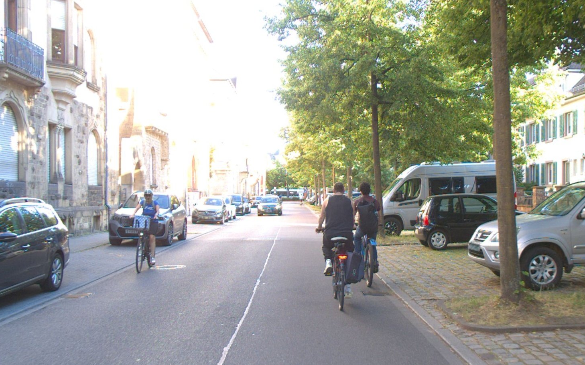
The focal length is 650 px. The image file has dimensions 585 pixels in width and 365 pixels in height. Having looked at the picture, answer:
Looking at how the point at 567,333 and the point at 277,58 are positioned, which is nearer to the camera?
the point at 567,333

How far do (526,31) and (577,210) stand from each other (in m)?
2.85

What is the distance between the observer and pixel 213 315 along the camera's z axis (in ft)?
27.5

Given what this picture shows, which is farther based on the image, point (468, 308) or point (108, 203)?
point (108, 203)

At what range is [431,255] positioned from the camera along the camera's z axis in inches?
609

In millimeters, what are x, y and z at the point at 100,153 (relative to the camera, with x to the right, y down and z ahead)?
(-7836, -1122, 26905)

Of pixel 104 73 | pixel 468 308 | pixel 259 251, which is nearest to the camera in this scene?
pixel 468 308

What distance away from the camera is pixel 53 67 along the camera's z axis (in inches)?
834

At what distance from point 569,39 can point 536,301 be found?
327 inches

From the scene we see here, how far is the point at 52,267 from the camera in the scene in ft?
35.9

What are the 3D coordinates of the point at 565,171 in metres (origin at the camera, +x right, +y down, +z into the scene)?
(16.48, -0.65, 38.39)

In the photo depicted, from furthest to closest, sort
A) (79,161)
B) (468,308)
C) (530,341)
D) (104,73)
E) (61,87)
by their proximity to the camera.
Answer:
(104,73) → (79,161) → (61,87) → (468,308) → (530,341)

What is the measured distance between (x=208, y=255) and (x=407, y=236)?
6.89 meters

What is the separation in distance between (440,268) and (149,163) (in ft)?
80.2

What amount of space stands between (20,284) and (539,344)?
725 centimetres

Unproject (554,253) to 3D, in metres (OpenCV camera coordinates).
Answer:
(4.12, 1.06, 10.00)

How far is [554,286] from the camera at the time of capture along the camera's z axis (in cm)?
927

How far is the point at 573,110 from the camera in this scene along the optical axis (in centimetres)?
3714

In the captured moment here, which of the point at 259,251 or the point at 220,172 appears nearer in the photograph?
the point at 259,251

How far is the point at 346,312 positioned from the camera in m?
8.64

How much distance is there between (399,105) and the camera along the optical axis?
62.1 ft

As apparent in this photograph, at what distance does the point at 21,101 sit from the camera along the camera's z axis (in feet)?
62.2

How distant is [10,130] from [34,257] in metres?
9.81
